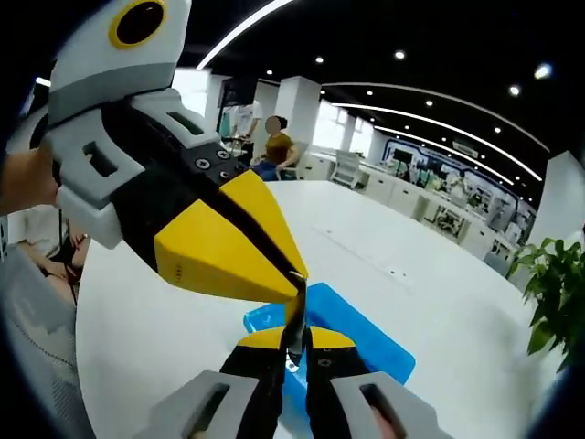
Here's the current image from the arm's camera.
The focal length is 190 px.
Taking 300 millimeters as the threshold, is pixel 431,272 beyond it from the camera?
yes
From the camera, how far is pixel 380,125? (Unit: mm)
4741 millimeters
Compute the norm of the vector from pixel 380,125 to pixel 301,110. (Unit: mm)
2773 millimeters
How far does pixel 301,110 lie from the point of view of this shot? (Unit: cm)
354 centimeters
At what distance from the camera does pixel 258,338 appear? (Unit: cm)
8 centimeters
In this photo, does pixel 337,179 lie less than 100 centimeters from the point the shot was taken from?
no
